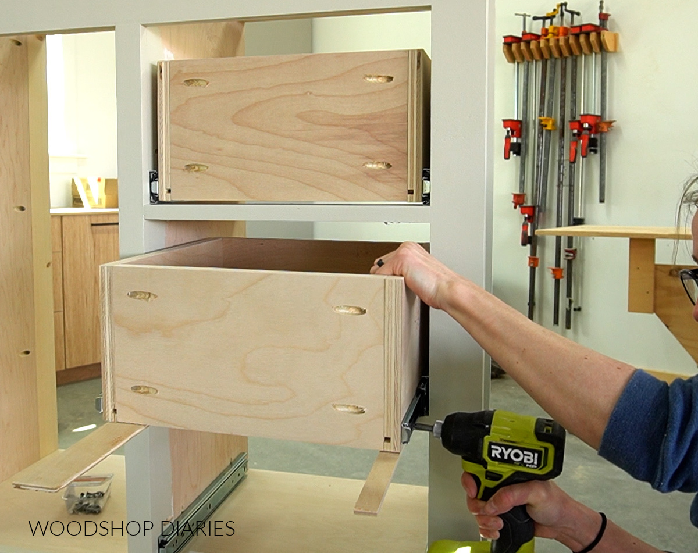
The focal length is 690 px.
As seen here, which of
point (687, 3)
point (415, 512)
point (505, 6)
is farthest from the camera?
point (505, 6)

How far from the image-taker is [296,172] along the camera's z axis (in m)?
1.19

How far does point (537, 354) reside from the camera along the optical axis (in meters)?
0.86

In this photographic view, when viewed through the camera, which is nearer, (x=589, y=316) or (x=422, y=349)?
(x=422, y=349)

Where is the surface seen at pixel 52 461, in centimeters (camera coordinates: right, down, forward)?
(-43, 27, 102)

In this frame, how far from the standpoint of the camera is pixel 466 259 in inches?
43.8

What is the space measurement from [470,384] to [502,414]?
167 millimetres

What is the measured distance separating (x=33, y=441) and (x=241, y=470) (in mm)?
613

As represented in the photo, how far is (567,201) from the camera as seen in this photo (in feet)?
12.0

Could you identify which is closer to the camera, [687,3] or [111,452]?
[111,452]

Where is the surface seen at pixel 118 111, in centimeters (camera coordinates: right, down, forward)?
(-42, -30, 125)

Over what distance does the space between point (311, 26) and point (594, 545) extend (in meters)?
4.29

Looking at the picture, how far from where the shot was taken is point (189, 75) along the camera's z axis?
1.22 m

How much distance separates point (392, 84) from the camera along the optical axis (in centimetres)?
111

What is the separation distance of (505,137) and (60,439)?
2.72 meters

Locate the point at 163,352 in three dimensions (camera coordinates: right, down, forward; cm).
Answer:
(-29, 12, 108)

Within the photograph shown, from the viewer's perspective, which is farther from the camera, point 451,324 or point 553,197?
point 553,197

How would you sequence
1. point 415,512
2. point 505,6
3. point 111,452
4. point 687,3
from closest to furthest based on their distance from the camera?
point 111,452, point 415,512, point 687,3, point 505,6

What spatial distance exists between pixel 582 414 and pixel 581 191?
9.88 feet

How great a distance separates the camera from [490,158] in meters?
1.13

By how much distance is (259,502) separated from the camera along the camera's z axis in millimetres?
1637

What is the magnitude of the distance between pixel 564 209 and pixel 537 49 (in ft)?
2.76

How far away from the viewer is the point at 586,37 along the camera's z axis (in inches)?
135
